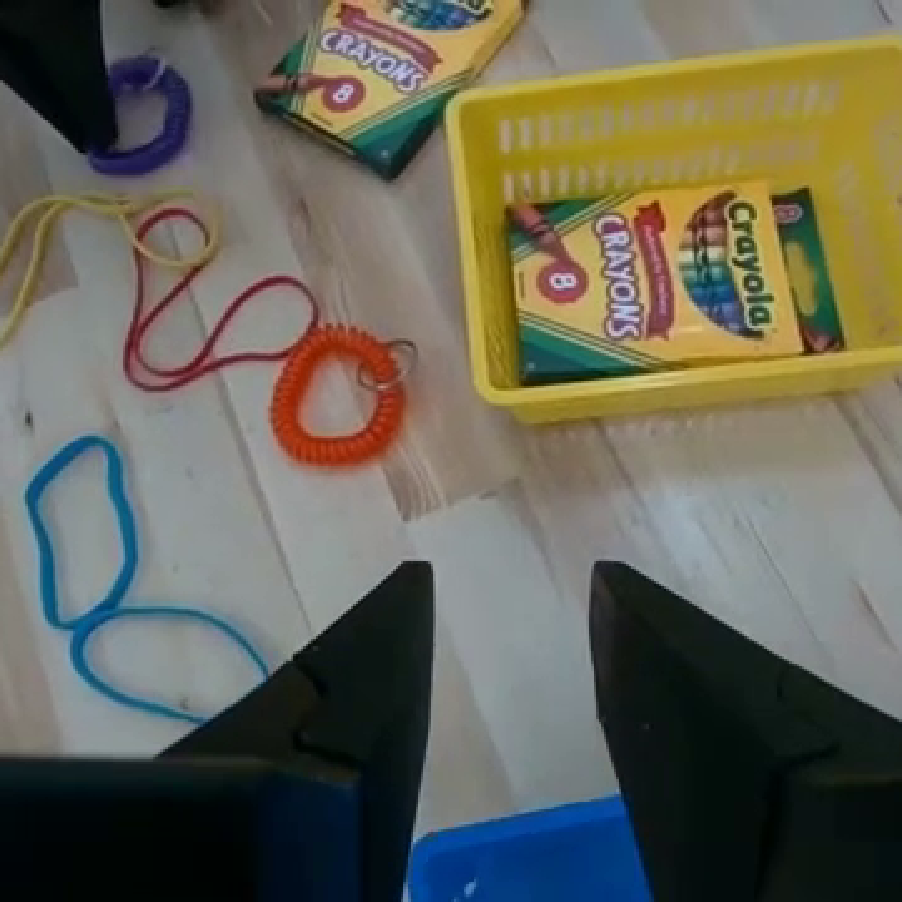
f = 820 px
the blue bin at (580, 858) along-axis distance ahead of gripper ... 9 cm
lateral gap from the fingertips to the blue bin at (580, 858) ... 3 cm to the right
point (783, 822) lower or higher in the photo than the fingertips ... lower
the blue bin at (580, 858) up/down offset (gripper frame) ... 15 cm down
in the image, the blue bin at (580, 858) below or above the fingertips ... below
